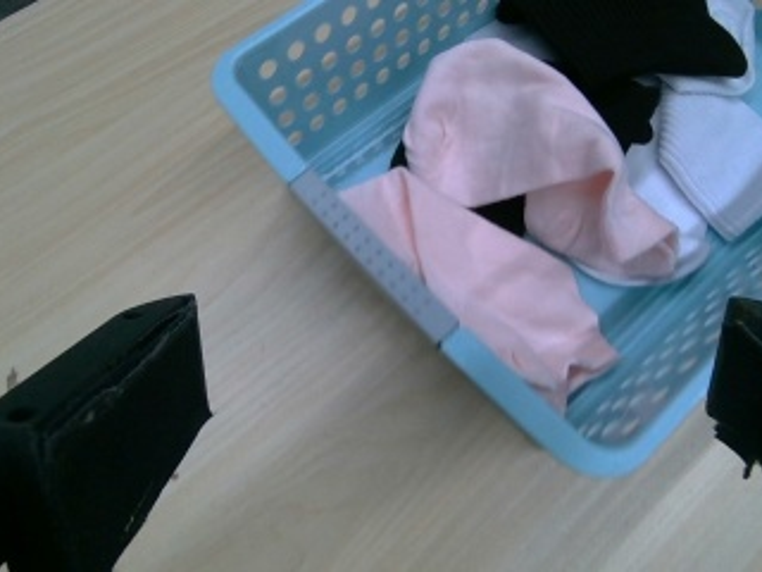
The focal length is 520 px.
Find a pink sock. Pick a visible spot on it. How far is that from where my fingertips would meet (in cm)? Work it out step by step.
Where the fingertips would meet: at (453, 320), depth ≈ 11.4 cm
Pink sock: at (501, 280), depth ≈ 24.5 cm
Forward = object depth - fingertip depth = 24.5 - 11.4 = 13.1 cm
Right of the fingertips ≈ 3.4 cm
Down from the fingertips ≈ -1.0 cm
Distance = √(forward² + right² + down²) = √(13.1² + 3.4² + (-1.0)²) = 13.6 cm
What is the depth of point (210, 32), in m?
0.319
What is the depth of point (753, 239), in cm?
25.9
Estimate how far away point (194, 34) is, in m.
0.318
